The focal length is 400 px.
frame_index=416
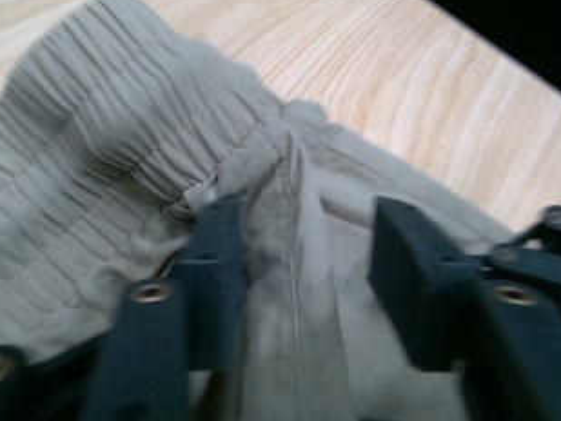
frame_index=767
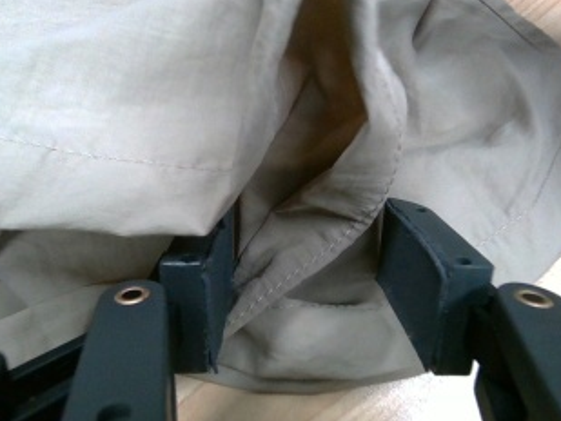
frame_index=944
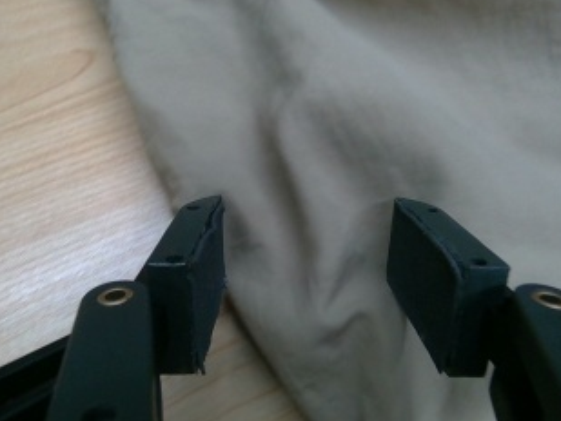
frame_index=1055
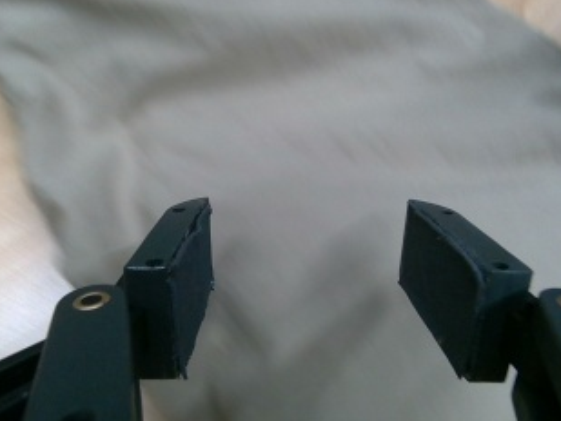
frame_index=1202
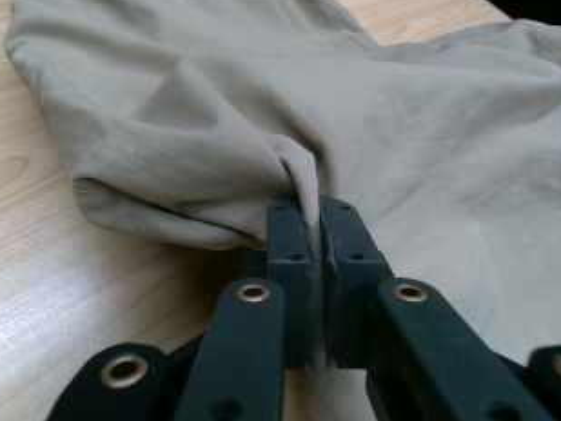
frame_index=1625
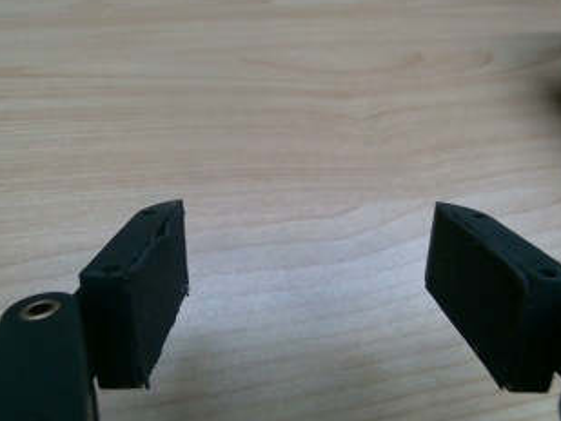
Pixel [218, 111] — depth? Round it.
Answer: Maybe 18 cm.
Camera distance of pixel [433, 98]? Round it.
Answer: Estimated at 20 cm.
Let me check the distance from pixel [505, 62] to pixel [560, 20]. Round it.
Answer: 7 cm
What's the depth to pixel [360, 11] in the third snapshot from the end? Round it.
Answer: Approximately 21 cm.
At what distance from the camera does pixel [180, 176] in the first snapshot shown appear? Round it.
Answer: Close to 14 cm.
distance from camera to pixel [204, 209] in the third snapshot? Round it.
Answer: Approximately 9 cm.
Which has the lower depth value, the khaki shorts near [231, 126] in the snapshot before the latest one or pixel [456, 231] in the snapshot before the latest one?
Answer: The closer one is the khaki shorts near [231, 126] in the snapshot before the latest one.
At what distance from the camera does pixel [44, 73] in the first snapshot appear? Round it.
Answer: About 13 cm from the camera.
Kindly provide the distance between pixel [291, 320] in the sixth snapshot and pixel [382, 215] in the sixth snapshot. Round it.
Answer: approx 6 cm
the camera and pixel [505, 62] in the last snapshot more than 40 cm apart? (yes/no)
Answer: No.
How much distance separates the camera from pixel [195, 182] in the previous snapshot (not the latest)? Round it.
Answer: Roughly 10 cm.
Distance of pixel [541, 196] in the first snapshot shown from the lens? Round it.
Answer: The camera is 23 cm from pixel [541, 196] in the first snapshot shown.
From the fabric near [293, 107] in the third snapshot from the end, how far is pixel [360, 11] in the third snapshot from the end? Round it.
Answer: Close to 7 cm.
